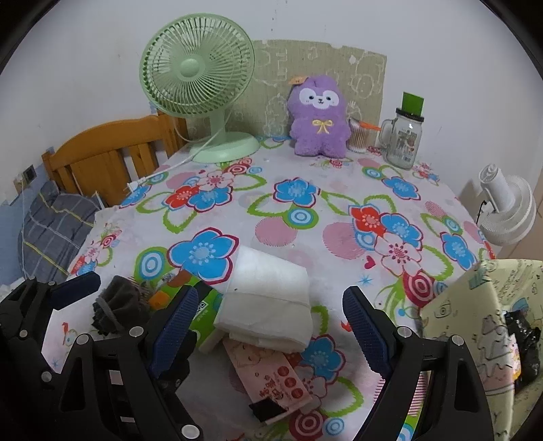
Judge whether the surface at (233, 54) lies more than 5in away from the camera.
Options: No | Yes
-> Yes
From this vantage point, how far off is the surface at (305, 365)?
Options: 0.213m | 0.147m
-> 0.147m
